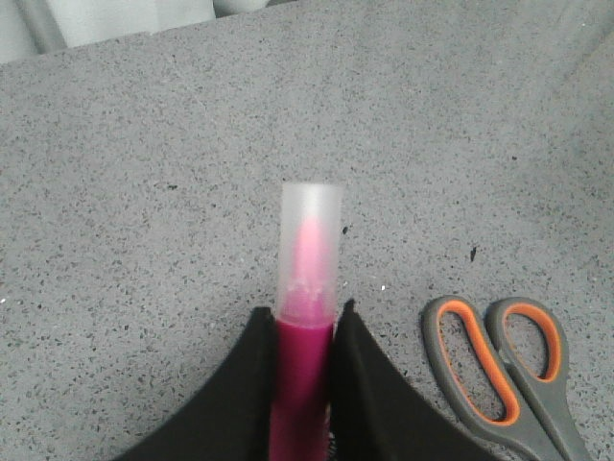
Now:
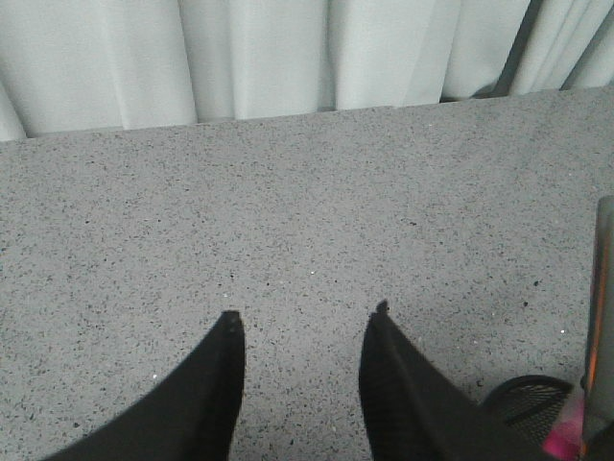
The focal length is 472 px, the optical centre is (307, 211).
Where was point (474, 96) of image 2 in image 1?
[268, 8]
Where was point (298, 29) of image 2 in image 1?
out of view
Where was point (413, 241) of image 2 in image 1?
[171, 212]
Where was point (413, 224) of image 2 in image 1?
[173, 187]
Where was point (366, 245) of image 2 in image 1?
[97, 235]
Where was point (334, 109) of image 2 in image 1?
[61, 48]
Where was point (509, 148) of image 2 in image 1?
[306, 61]
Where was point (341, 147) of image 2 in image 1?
[63, 99]
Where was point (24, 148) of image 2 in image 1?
out of view
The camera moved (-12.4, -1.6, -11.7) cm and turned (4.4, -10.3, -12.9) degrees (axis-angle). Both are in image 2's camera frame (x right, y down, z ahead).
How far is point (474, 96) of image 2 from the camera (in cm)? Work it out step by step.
Same point in image 1: (268, 8)
Lens distortion: small
With the camera's turn undone = (268, 8) rotated by (-4.4, 10.3, 12.9) degrees = (394, 54)
Parallax in x = 394 - 474 = -80 px
Pixels from centre = 394 - 307 = 87 px
Depth = (focal length * move right - pixels from centre * move ahead) / parallax = (472 * (-12.4) - 87 * (-11.7)) / (-80) = (-5852.8 - (-1017.9)) / (-80) = -4834.9 / (-80) = 60.4 cm
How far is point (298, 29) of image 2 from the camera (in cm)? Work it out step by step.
Same point in image 1: out of view, so can't triangulate
Depth by eye: about 43.9 cm
